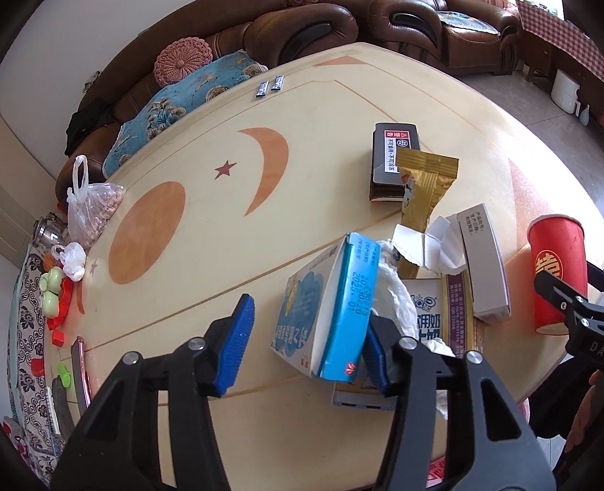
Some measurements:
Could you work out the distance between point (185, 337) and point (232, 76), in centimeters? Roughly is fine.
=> 99
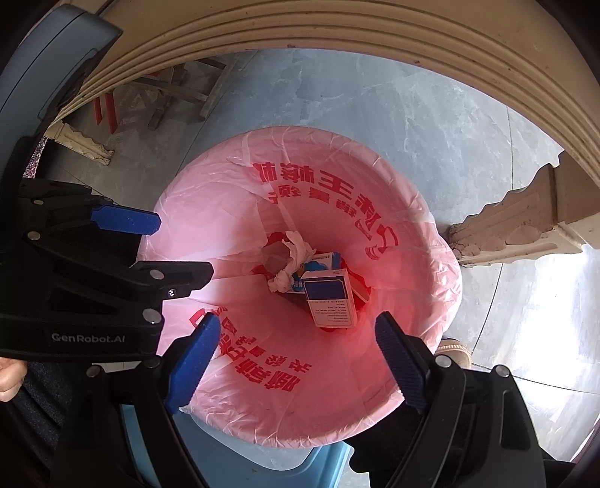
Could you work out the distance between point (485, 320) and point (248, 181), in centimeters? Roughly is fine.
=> 49
